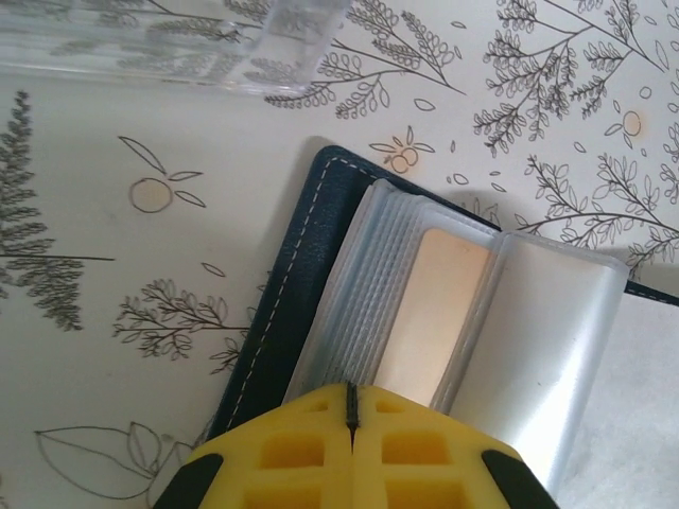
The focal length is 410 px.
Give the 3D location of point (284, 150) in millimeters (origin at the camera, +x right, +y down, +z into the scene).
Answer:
(-14, -26, 102)

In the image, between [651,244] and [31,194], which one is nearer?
[31,194]

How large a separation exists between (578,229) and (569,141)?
3.0 cm

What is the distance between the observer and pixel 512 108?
12.8 centimetres

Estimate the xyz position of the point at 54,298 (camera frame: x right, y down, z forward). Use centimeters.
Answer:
(-6.0, 0.9, 8.5)

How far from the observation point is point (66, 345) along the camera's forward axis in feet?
0.283

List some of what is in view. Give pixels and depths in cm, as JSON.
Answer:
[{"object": "open card holder", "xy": [284, 302], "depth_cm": 9.8}]

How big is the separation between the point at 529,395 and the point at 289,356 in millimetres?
56

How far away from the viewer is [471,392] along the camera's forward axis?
0.097 m

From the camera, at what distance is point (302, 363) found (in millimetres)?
96

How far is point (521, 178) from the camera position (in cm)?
12.9

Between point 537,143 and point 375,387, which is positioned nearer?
point 375,387

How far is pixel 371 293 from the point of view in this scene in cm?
9.6

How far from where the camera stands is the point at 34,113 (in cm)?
8.4

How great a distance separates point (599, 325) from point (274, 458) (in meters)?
0.078

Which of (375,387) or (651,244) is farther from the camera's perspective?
(651,244)

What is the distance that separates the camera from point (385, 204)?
0.323ft
